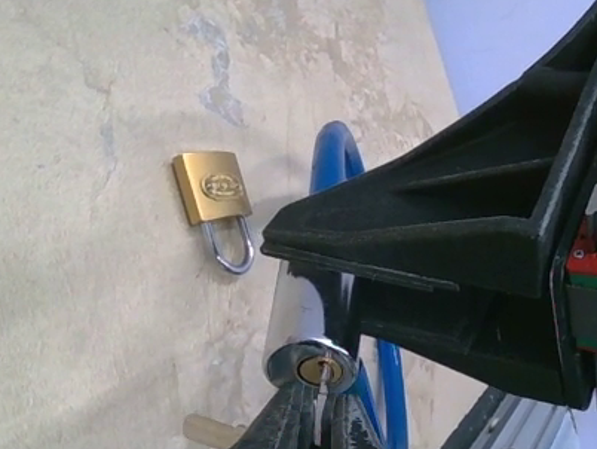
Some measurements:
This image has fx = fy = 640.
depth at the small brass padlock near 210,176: 29.0 centimeters.
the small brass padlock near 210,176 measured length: 5.7 centimeters.
